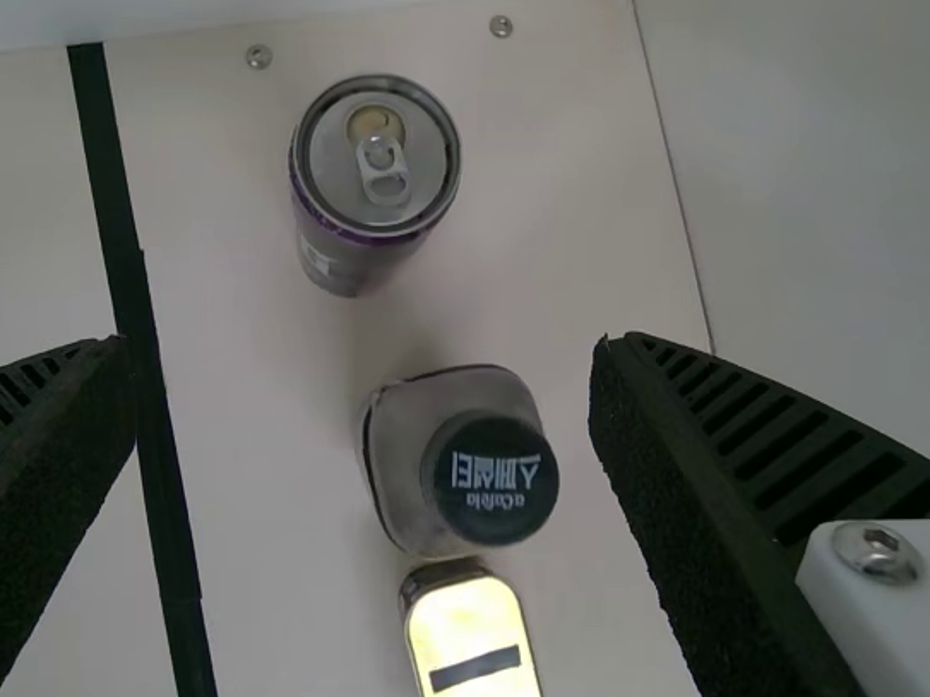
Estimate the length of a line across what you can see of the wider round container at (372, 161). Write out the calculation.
True span ≈ 5.3 cm
Edges: (292, 185), (456, 185)
Span in pixels = 456 - 292 = 164 px
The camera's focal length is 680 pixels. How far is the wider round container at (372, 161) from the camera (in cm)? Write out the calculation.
Distance from the camera = focal length × true span / span in pixels = 680 × 5.3 / 164 = 22.0 cm
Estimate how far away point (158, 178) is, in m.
0.354
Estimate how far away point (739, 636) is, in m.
0.066
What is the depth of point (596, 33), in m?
0.400
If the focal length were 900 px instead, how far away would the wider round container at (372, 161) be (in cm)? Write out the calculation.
Distance from the camera = focal length × true span / span in pixels = 900 × 5.3 / 164 = 29.1 cm
